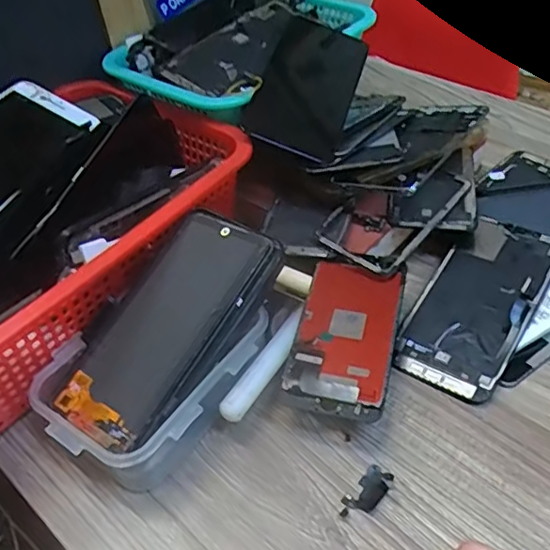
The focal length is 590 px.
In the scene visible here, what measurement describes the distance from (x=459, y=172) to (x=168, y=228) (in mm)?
253

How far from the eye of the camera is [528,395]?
378 mm

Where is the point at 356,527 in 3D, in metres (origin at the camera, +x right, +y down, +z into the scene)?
(0.046, 0.141, 0.326)

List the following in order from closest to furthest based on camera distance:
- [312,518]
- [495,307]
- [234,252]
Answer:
[312,518]
[234,252]
[495,307]

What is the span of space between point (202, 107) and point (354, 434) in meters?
0.267

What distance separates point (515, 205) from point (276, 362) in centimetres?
25.7

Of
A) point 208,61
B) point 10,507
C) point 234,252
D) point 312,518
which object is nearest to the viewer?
point 312,518

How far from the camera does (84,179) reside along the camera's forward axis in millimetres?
398

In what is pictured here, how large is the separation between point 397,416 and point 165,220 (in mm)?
197

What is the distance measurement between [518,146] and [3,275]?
468mm

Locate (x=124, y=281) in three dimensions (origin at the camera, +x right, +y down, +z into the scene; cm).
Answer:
(-10.0, 0.4, 39.2)

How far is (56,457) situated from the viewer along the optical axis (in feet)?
1.200

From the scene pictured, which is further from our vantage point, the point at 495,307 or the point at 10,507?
the point at 10,507

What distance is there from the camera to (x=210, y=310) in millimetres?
347

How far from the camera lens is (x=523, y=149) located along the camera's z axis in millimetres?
565

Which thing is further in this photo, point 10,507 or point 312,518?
point 10,507

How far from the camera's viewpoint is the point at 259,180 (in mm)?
493

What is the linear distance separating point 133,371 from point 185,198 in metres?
0.123

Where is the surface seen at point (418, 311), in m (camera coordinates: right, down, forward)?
(0.103, 0.026, 0.424)

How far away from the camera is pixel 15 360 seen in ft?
1.149

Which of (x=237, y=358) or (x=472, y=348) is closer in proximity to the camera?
(x=237, y=358)

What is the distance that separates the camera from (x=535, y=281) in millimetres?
421

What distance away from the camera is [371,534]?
1.062 ft
